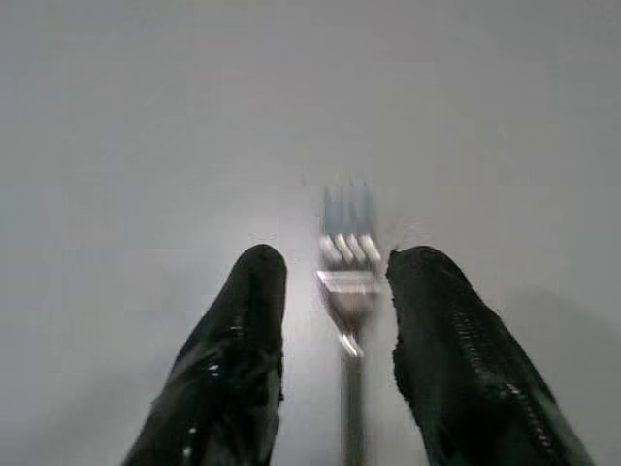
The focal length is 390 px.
Does the camera see the spot at (441,254) at a greater distance than the spot at (521,364)? (Y/N)

Y

Let me know whether the spot at (248,329) is farther from the camera than 0.05 m. (Y/N)

Y

Looking at this photo, what's the depth of the spot at (476,312)? A rough figure will do. Tell me briefly.

About 0.07 m.

Tell me how far into the scene the spot at (256,282) sits, measured from the camera. A rough figure will do. Tell me briefly.

The spot at (256,282) sits about 0.08 m away.

What's the distance to the spot at (252,285) from the camera position? A rough figure will do. Tell me briefly.

I'd say 0.08 m.

I'd like the distance from the camera to the spot at (421,261). A rough figure will do. Tell me briefly.

Its depth is about 0.09 m.

